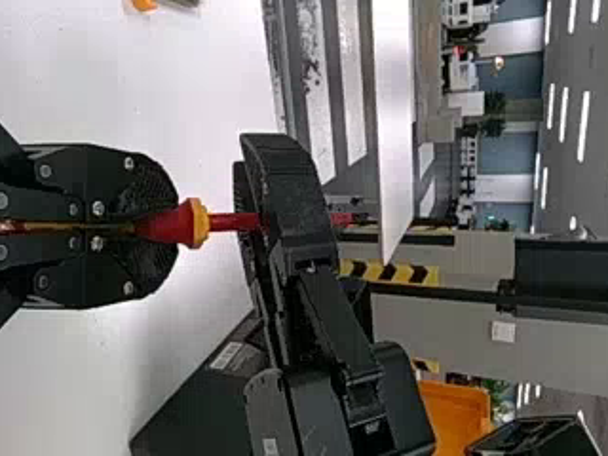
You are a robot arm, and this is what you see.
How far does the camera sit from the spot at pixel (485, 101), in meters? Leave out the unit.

11.95

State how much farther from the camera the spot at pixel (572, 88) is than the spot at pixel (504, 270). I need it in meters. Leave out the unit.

5.66

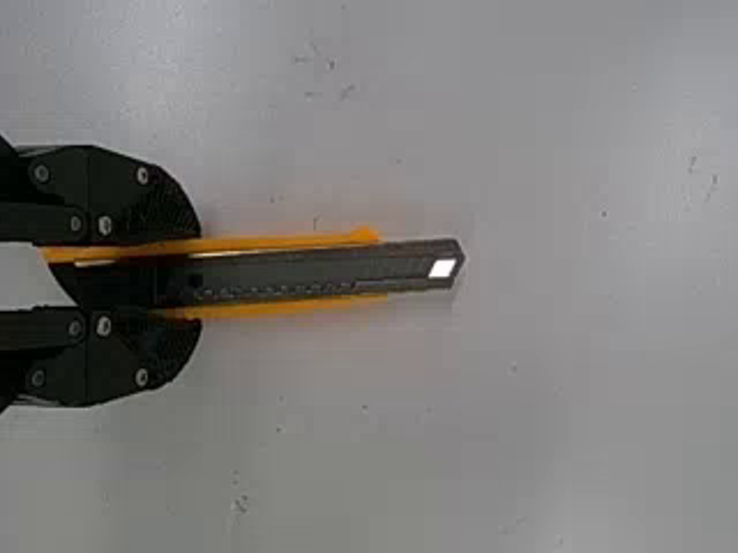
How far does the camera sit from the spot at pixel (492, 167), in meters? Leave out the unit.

0.21

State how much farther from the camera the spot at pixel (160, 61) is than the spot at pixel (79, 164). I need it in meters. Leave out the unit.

0.05

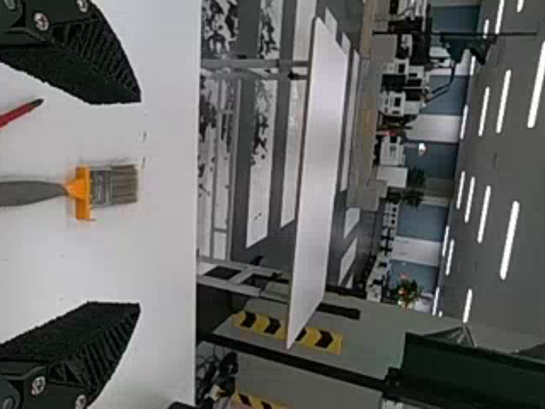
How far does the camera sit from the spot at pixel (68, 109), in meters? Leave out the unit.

0.40

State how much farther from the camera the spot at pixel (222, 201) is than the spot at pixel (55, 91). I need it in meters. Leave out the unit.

1.93

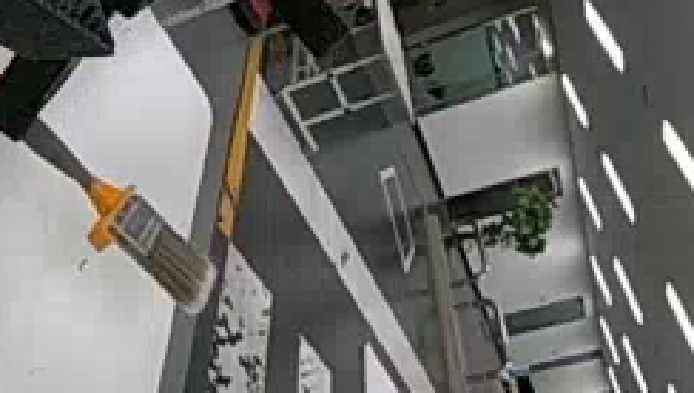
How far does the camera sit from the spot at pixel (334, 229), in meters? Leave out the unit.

4.14

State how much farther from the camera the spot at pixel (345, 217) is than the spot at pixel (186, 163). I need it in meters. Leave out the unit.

3.71

